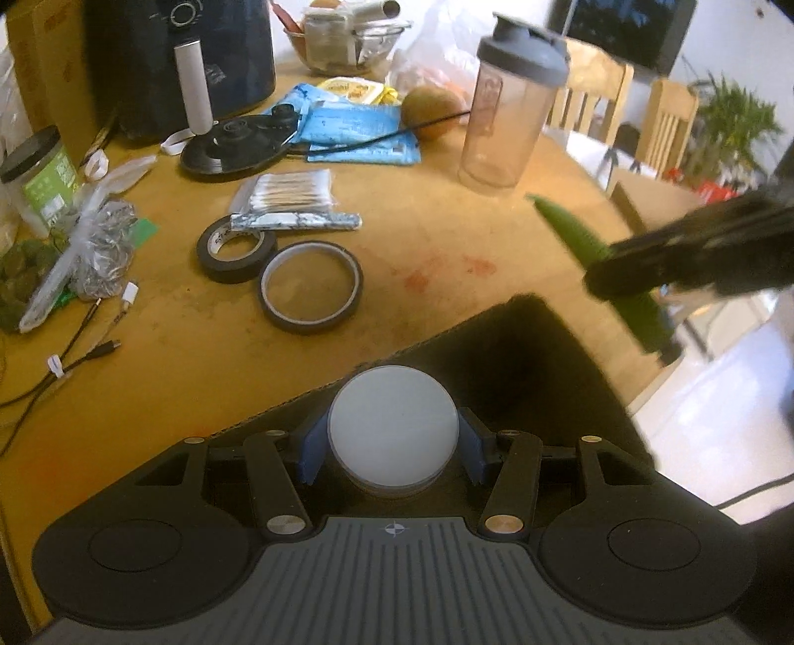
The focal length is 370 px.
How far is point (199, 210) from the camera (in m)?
0.31
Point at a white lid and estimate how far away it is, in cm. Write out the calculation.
Position in the image: (392, 427)
Edges: (345, 474), (440, 383)
Span in the image = √((440 - 345)² + (474 - 383)²) = 132 px
True span ≈ 4.6 cm
Distance = focal length · true span / span in the image = 370 · 4.6 / 132 = 12.9 cm
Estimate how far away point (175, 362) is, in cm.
22.7
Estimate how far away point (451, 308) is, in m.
0.27
